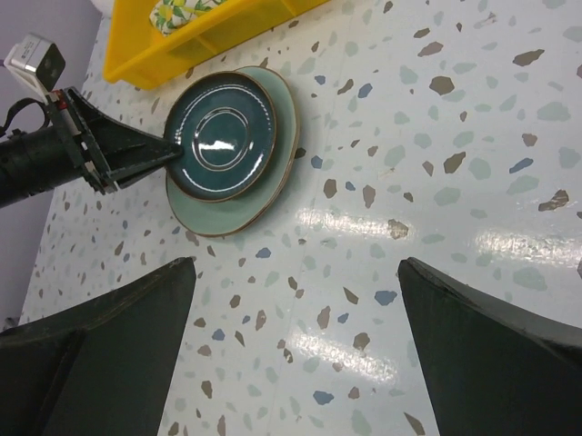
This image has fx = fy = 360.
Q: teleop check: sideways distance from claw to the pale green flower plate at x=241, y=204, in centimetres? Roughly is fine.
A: 6 cm to the left
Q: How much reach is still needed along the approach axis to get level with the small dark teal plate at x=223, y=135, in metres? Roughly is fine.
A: 0.24 m
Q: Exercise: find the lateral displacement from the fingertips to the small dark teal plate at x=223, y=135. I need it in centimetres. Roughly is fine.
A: 8 cm to the left
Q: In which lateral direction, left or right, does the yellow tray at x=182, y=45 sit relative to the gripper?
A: left
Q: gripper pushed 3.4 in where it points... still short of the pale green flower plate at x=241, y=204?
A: yes
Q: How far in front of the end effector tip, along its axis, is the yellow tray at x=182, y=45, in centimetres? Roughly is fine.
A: 38 cm
